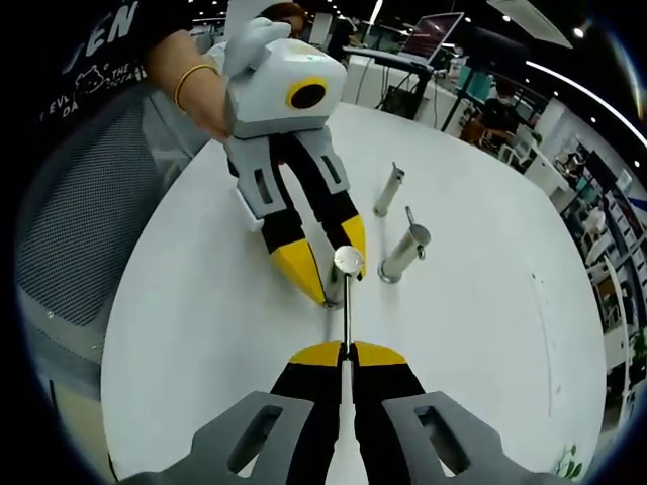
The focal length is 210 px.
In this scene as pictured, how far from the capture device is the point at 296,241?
0.446 ft

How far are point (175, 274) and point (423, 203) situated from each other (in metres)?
0.318

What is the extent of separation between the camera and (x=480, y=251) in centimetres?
25.9

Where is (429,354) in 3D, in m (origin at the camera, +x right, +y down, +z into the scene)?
(0.085, 0.100, 0.167)

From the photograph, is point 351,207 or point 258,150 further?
point 351,207

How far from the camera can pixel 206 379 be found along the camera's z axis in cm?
12.0

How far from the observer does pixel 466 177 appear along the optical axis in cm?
38.3

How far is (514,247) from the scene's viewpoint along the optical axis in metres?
0.290

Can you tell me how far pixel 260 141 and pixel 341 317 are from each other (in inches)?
5.98

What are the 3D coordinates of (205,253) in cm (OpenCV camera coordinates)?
(-12.8, 0.7, 18.1)

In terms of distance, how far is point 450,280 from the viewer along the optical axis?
0.219 meters

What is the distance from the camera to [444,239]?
0.254 m

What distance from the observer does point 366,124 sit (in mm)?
414

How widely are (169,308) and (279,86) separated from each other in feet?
0.634

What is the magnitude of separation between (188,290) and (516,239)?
502mm

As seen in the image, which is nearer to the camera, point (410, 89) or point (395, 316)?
point (395, 316)

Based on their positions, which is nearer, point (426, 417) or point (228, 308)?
point (426, 417)

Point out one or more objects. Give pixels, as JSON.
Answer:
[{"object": "cotter pin", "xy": [345, 313]}]
